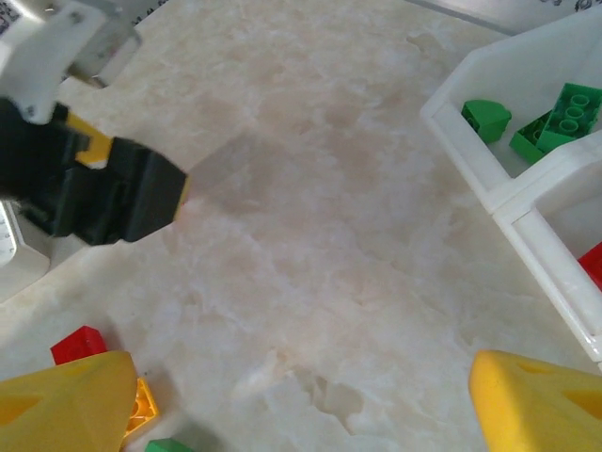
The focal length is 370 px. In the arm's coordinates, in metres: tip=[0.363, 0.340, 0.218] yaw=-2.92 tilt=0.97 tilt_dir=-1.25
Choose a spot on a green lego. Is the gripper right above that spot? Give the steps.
Green lego: pixel (487, 117)
Where the gripper would land: (342, 412)
Offset right in the picture: about 0.146 m
Offset up in the picture: about 0.233 m
Picture right, in the arm's axes = (cos(yaw), sin(yaw)) = (cos(-2.92), sin(-2.92)) = (-0.976, -0.220)
Picture up, in the arm's axes = (-sin(yaw), cos(yaw)) = (0.220, -0.976)
Move = offset right * picture right + offset up * picture up = 0.146 * (-0.976, -0.220) + 0.233 * (0.220, -0.976) = (-0.091, -0.260) m
Target = tip + move = (0.363, 0.340) + (-0.091, -0.260) = (0.272, 0.080) m
Length of the move = sqrt((-0.091)^2 + (-0.260)^2) = 0.275 m
Lined up (within 0.02 m)? 0.275 >= 0.02, so no
